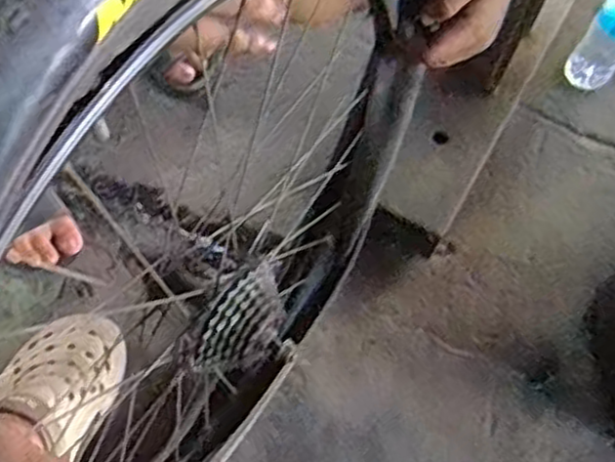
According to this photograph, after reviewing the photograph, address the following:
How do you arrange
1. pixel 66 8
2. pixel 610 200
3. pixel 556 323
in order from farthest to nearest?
pixel 610 200
pixel 556 323
pixel 66 8

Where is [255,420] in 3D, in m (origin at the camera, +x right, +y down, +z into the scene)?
(-0.056, 0.204, 0.787)

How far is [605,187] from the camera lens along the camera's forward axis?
1.01 meters

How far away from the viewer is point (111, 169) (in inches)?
38.16

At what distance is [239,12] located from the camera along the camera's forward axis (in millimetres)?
420

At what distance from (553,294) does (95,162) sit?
0.61 metres

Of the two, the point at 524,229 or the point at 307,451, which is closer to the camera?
the point at 307,451

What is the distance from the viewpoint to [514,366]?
878 mm

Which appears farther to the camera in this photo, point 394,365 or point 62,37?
point 394,365

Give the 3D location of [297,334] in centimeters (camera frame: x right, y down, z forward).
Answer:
(-1.2, 11.6, 82.1)

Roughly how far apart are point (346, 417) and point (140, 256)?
0.32 metres

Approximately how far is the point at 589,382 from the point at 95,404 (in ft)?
1.84

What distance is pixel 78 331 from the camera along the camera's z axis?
0.79 metres

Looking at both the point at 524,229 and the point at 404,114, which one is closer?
the point at 404,114

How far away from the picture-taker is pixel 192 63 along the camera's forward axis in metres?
1.01

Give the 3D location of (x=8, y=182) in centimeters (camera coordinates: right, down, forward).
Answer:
(-10.9, -1.8, 26.1)

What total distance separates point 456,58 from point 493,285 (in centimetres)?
40.2

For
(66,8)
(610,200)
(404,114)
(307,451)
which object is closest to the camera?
(66,8)

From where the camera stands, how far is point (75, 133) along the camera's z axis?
31.8 centimetres

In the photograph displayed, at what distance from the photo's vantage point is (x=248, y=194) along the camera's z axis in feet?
3.08

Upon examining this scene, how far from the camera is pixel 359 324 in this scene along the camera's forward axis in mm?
886

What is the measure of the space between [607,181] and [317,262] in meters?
0.44

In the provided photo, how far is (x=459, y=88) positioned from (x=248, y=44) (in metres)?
0.57
